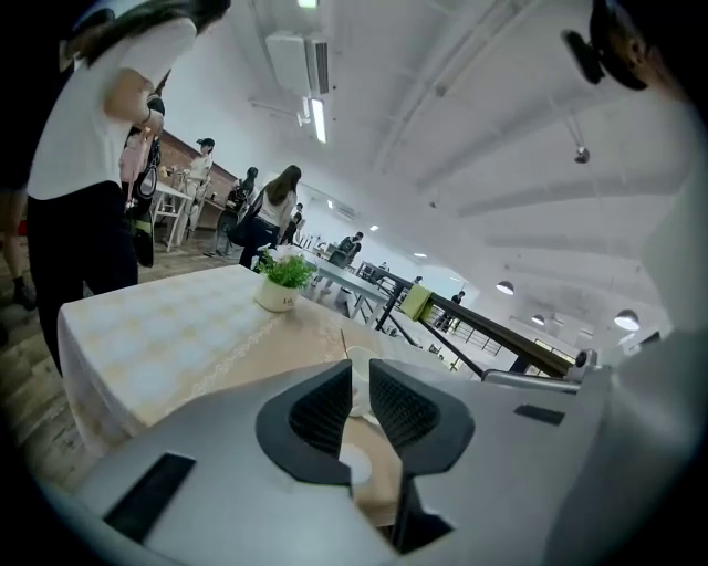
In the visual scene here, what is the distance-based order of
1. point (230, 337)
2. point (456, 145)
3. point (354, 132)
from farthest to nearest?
point (354, 132) > point (456, 145) > point (230, 337)

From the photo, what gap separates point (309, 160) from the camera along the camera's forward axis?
12.218 feet

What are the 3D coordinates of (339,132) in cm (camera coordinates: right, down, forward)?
(-36.8, -329.9, 295.5)

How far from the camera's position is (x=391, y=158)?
326.7cm

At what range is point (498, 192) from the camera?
2.535m

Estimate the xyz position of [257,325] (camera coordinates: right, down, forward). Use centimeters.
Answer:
(-22.2, 10.1, 33.7)

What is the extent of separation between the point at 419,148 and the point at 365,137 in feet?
3.824

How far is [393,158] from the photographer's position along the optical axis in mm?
3245

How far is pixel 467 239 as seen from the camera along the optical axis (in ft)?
14.158

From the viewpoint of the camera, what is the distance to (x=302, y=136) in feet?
10.554

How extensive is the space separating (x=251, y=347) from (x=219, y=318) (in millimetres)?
97

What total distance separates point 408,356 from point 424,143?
11.674 feet

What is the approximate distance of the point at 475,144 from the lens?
6.251ft

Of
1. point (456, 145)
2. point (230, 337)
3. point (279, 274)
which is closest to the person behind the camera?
point (230, 337)

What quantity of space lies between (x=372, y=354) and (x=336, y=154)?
191.95 inches

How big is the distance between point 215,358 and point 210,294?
20.5 centimetres

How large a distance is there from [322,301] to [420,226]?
10.884 feet

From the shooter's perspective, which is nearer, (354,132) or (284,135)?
(354,132)

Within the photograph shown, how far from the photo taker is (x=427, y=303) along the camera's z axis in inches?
47.91

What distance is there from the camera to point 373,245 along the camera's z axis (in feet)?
16.368

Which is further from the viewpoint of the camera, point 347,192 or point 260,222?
point 347,192

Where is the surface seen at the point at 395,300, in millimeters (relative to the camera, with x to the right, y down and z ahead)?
(423, 206, 1740)

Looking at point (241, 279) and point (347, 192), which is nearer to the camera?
point (241, 279)
